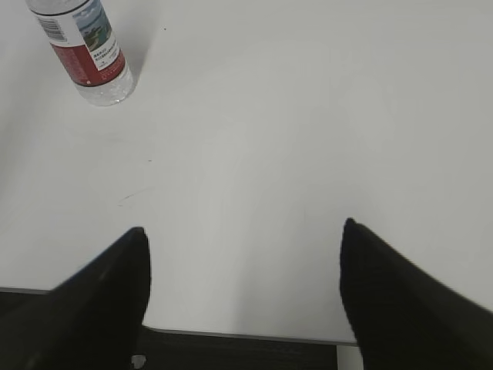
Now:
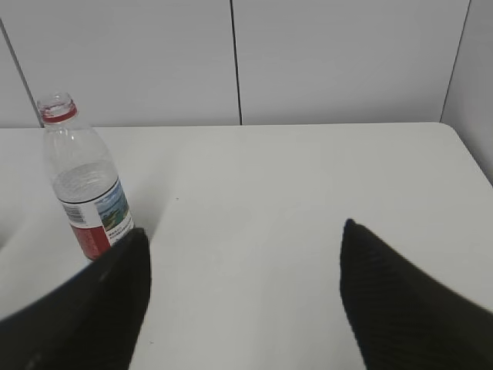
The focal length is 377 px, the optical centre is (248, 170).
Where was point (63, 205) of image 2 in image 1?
[38, 18]
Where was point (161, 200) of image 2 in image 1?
[148, 29]
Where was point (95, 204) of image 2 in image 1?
[73, 18]
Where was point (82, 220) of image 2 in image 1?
[62, 37]
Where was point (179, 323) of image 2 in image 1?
[176, 146]
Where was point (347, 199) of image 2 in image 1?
[349, 28]
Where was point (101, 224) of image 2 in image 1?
[83, 43]
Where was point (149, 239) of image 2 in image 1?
[139, 70]
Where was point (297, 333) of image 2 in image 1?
[290, 154]
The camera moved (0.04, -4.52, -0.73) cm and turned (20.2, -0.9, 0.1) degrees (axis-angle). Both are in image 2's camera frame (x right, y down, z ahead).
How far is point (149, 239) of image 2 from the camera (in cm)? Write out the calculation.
In image 1: (139, 70)
Lens distortion: small
Without the rotation = (139, 70) rotated by (-20.2, 0.9, -0.1) degrees = (148, 206)
Shift in y = 206 − 239 = -33 px
Pixels from centre = 206 − 170 = 36 px
Depth = (focal length × move down − pixels from centre × move ahead) ÷ shift = (377 × (-4.52) − 36 × (-0.73)) ÷ (-33) = (-1704.04 − (-26.28)) ÷ (-33) = -1677.76 ÷ (-33) = 50.8 cm
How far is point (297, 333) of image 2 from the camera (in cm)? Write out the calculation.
In image 1: (290, 154)
Lens distortion: small
Without the rotation = (290, 154) rotated by (-20.2, 0.9, -0.1) degrees = (298, 291)
Shift in y = 291 − 333 = -42 px
Pixels from centre = 291 − 170 = 121 px
Depth = (focal length × move down − pixels from centre × move ahead) ÷ shift = (377 × (-4.52) − 121 × (-0.73)) ÷ (-42) = (-1704.04 − (-88.33)) ÷ (-42) = -1615.71 ÷ (-42) = 38.5 cm
